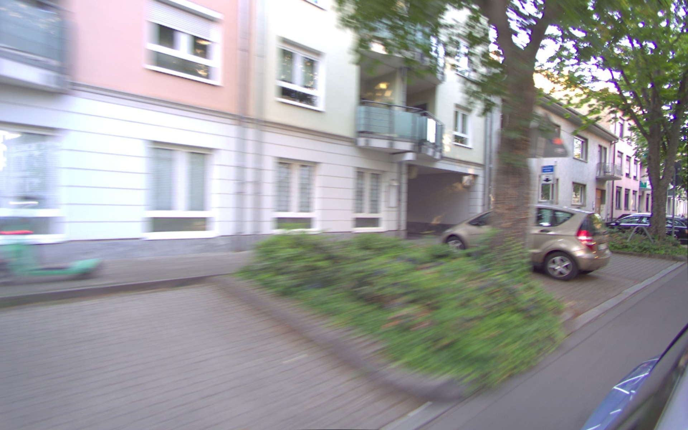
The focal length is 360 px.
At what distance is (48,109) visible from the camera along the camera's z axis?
6.32 metres

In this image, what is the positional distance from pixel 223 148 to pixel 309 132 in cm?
253

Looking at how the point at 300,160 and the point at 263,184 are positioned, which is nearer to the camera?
the point at 263,184

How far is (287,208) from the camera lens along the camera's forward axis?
32.3 ft

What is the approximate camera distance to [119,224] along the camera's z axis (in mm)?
7098

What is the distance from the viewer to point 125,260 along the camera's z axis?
6803 millimetres

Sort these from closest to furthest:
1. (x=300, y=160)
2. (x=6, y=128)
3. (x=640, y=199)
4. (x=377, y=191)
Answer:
(x=6, y=128), (x=300, y=160), (x=377, y=191), (x=640, y=199)

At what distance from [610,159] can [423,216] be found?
2138 cm

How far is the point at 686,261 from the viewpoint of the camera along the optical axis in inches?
439

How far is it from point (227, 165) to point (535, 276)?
738cm

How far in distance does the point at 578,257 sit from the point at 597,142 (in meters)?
24.9

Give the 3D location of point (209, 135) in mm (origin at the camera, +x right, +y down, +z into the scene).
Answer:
(-2976, -1677, 8176)

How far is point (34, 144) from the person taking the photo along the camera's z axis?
21.0 feet

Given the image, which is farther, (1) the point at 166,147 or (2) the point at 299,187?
(2) the point at 299,187

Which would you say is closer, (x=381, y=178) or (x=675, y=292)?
(x=675, y=292)

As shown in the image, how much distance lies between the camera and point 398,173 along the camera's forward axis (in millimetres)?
12353

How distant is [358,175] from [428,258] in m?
6.49

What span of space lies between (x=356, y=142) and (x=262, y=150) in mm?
3218

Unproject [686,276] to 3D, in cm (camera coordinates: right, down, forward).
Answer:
(830, 152, 851)

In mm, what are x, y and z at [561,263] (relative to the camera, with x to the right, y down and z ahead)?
(4806, 1104, 7707)

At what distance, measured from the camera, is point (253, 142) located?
888 centimetres

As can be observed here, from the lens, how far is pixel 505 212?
4726 millimetres

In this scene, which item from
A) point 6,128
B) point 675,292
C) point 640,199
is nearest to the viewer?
point 6,128
